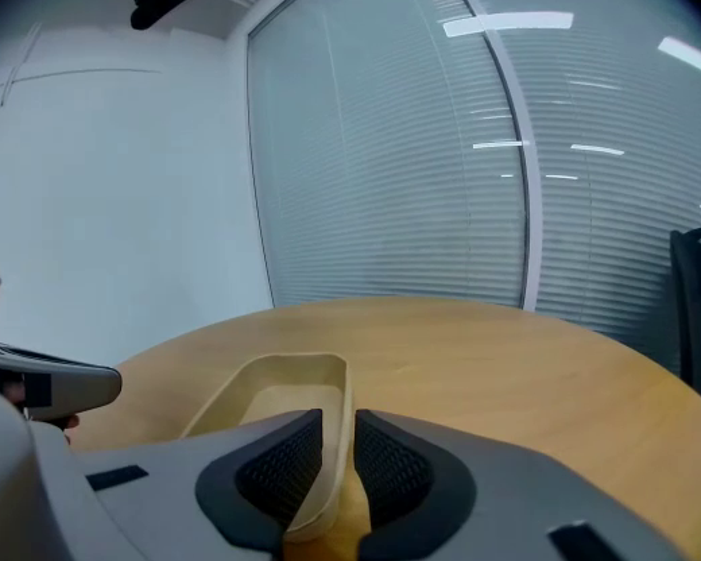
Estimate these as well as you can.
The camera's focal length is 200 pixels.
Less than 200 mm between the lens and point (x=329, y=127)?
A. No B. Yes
A. No
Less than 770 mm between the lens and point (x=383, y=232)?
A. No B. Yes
B. Yes
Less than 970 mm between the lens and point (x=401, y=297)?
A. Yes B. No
A. Yes
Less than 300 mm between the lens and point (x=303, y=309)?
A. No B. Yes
A. No
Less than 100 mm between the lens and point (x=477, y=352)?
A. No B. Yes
A. No
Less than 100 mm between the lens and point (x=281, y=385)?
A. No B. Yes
A. No
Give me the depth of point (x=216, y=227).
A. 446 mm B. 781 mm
B. 781 mm
